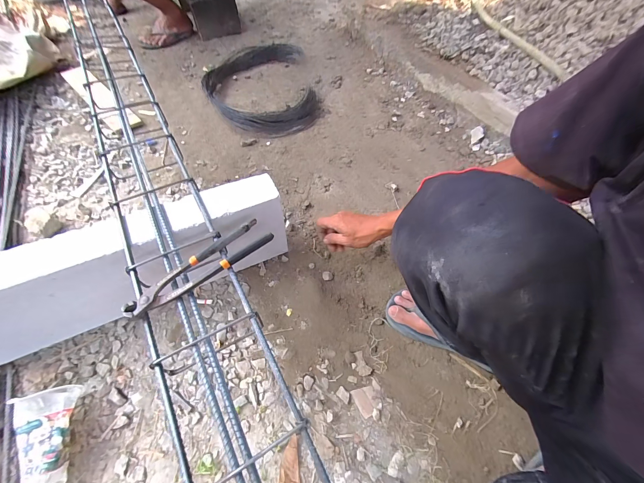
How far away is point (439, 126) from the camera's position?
935 mm

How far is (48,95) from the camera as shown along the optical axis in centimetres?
111.4

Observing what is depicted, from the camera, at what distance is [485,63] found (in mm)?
914

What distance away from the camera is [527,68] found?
87.3 centimetres

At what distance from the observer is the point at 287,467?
445mm

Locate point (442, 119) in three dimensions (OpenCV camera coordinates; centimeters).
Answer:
(41.3, -41.8, 94.2)

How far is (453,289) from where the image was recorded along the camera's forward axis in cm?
19.9

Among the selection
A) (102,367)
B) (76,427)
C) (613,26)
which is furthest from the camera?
(613,26)

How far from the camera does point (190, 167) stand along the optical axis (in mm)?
874

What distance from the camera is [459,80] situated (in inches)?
35.73

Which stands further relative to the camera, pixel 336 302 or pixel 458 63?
pixel 458 63

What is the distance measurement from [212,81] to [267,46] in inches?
15.55

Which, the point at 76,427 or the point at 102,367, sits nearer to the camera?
the point at 76,427

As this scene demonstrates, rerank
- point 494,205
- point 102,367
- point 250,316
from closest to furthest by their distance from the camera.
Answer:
1. point 494,205
2. point 250,316
3. point 102,367

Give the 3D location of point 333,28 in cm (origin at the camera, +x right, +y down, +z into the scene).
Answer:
(5.8, -108.1, 139.8)

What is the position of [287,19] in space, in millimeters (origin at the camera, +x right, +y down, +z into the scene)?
(-186, -1198, 1482)

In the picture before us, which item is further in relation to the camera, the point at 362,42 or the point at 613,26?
the point at 362,42

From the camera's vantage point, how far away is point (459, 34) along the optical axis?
1.027 meters

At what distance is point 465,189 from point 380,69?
1.135 meters

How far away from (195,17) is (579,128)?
5.435 ft

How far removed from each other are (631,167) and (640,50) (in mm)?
83

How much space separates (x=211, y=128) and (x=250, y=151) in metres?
0.202

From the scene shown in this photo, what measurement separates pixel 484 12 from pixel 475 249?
140.6 cm
